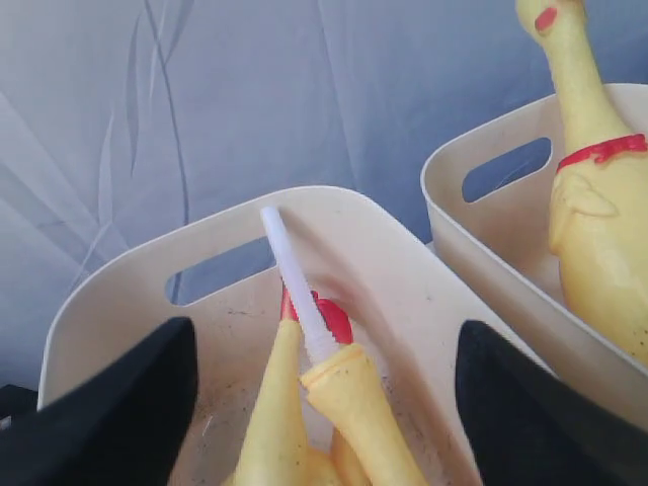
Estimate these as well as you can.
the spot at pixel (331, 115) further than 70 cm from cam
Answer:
No.
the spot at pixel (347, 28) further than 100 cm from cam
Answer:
No.
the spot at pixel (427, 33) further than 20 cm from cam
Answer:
Yes.
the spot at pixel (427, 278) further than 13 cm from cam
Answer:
Yes.
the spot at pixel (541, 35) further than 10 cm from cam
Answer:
Yes.
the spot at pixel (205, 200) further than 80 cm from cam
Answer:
No.
